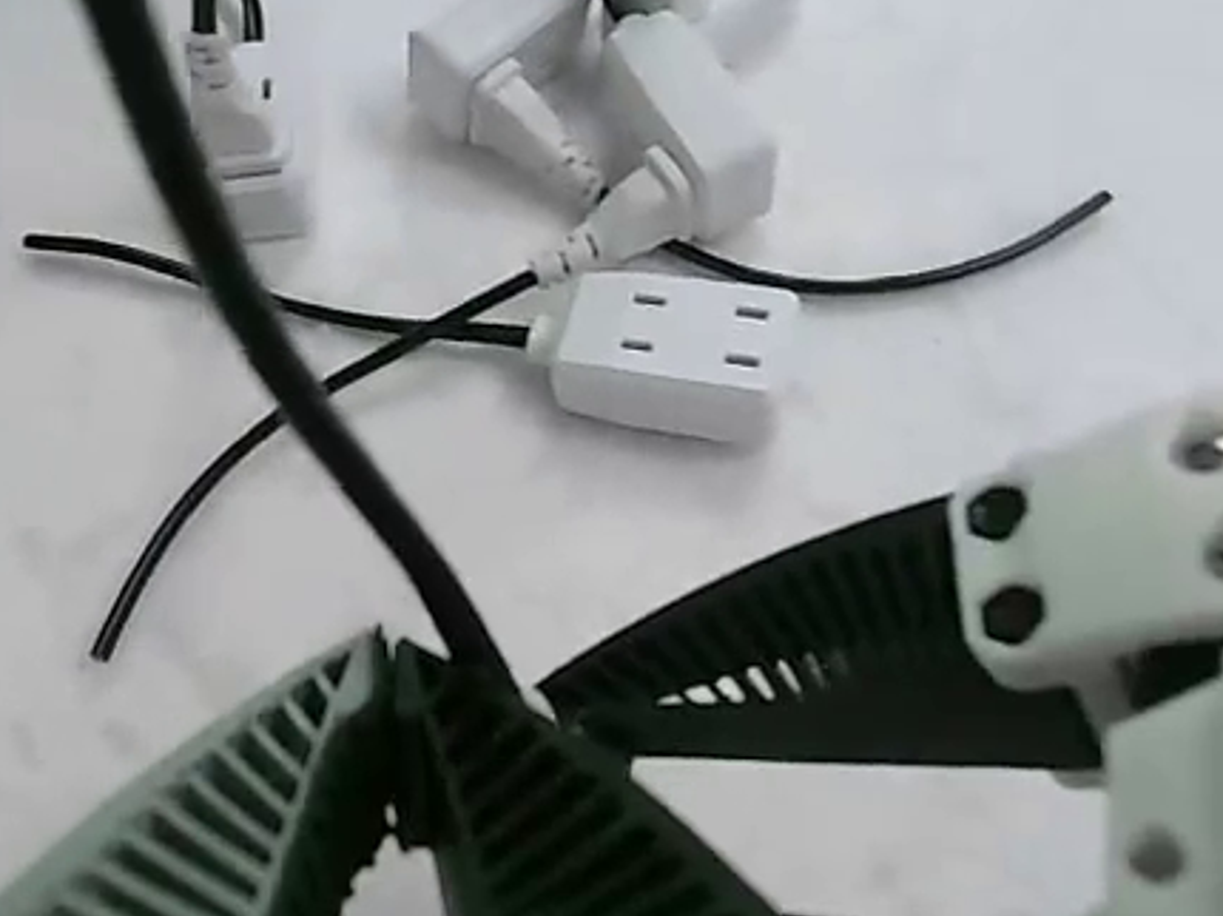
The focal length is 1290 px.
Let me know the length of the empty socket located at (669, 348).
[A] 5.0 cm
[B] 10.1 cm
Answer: [A]
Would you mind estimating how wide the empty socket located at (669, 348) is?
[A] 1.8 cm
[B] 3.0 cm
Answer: [B]
